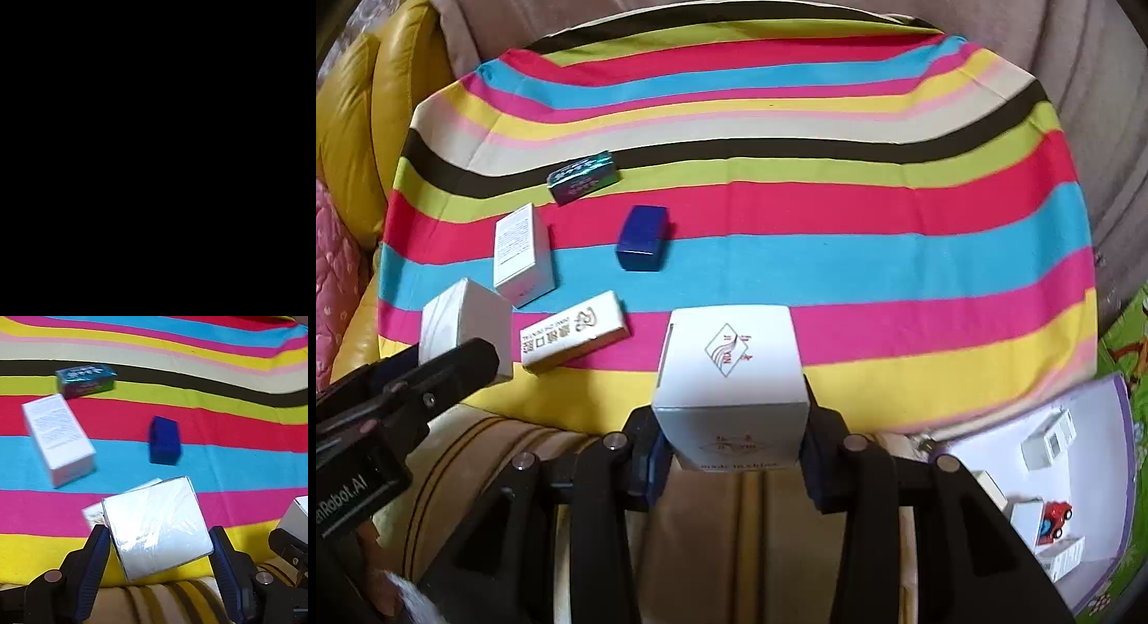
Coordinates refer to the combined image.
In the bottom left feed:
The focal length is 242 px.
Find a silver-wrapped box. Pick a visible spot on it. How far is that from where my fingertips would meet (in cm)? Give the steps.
Where the fingertips would meet: pixel (156, 530), depth: about 13.1 cm
Silver-wrapped box: pixel (158, 529), depth: about 10.2 cm
Forward = object depth - fingertip depth = 10.2 - 13.1 = -2.9 cm
Right of the fingertips: about 0.1 cm
Down from the fingertips: about -0.8 cm
Straight-line distance = sqrt(forward^2 + right^2 + down^2) = sqrt((-2.9)^2 + 0.1^2 + (-0.8)^2) = 3.0 cm
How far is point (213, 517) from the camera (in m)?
0.238
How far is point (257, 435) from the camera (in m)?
0.340
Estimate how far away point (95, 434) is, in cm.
25.5
